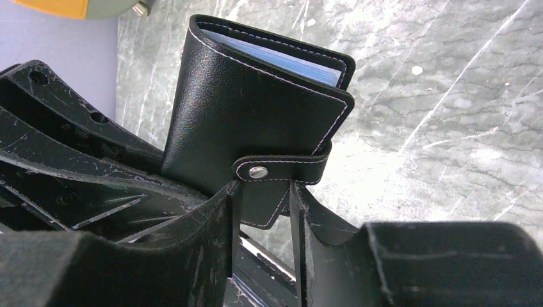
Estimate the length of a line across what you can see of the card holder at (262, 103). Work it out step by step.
Physical size ≈ 7.7 cm
Opposite edges: (174, 104), (330, 149)
Size in the image = √((330 - 174)² + (149 - 104)²) = 162 px
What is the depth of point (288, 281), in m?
0.312
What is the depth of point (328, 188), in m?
0.267
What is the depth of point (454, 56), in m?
0.190
